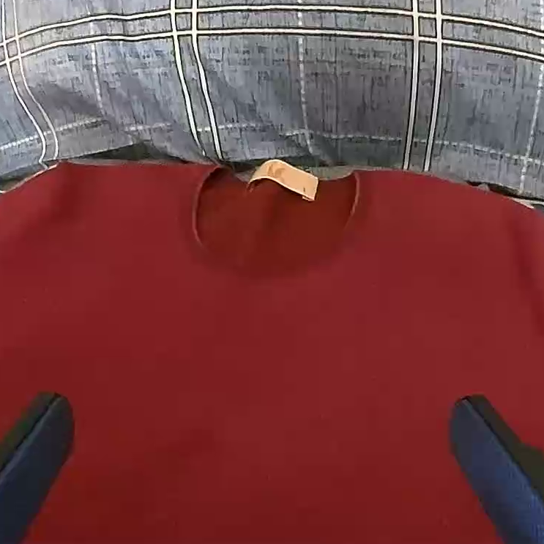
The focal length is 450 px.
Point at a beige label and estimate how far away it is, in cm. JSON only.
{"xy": [283, 181], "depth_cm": 25.7}
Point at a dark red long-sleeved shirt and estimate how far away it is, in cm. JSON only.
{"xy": [250, 350], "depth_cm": 17.5}
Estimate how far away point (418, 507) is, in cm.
11.9
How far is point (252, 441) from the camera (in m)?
0.14
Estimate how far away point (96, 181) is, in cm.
27.9
